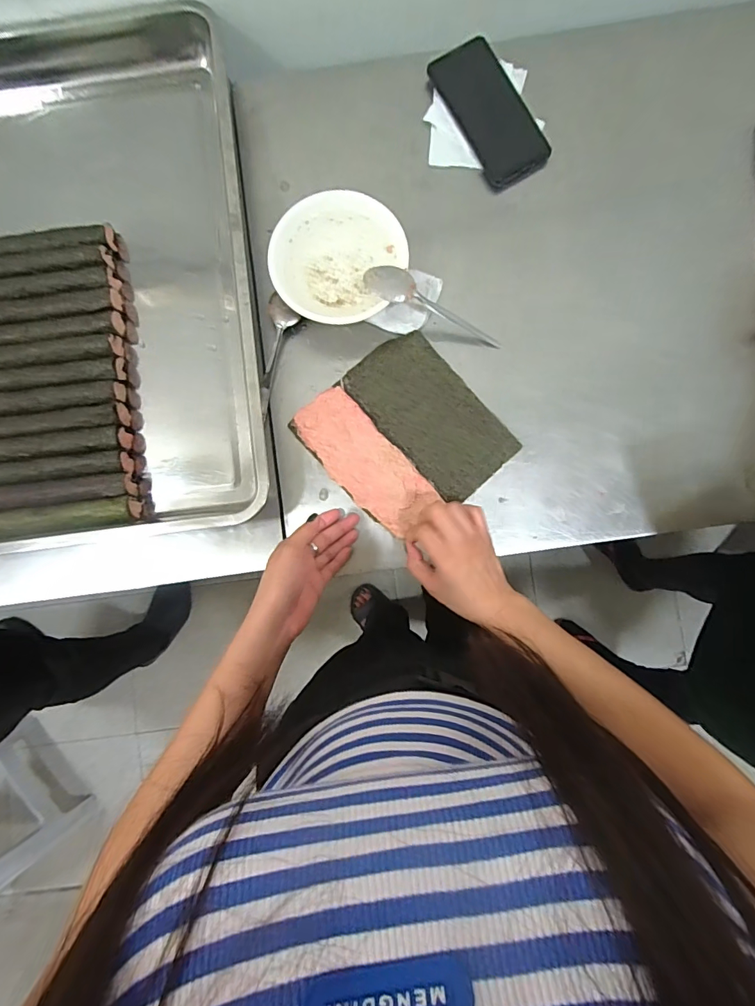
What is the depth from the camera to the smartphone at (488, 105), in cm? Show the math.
Edge pixels: (452, 49), (526, 179)
Physical span across the view ≈ 17.7 cm
Span in pixels = √((526 − 452)² + (179 − 49)²) = 150 px
Focal length ≈ 440 px
Distance = focal length × physical span / span in pixels = 440 × 17.7 / 150 = 51.9 cm
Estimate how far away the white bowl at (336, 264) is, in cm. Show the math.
Edge pixels: (267, 257), (408, 257)
Physical span across the view ≈ 15.9 cm
Span in pixels = 408 − 267 = 141 px
Distance = focal length × physical span / span in pixels = 440 × 15.9 / 141 = 49.6 cm
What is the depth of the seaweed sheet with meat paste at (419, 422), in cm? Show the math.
Edge pixels: (347, 371), (465, 500)
Physical span across the view ≈ 19.5 cm
Span in pixels = √((465 − 347)² + (500 − 371)²) = 175 px
Distance = focal length × physical span / span in pixels = 440 × 19.5 / 175 = 49.0 cm
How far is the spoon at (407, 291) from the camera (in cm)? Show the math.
Edge pixels: (363, 283), (495, 341)
Physical span across the view ≈ 15.9 cm
Span in pixels = √((495 − 363)² + (341 − 283)²) = 144 px
Distance = focal length × physical span / span in pixels = 440 × 15.9 / 144 = 48.6 cm
